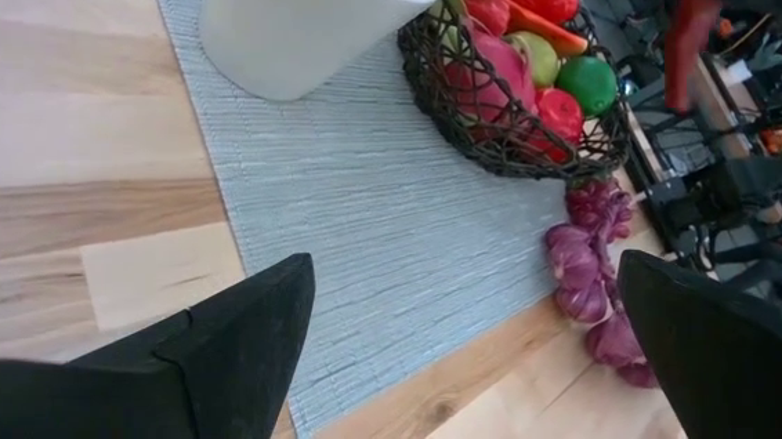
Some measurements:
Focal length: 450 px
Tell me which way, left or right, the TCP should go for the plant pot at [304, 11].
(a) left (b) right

(a)

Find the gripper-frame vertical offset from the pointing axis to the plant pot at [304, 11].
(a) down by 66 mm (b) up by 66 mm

(b)

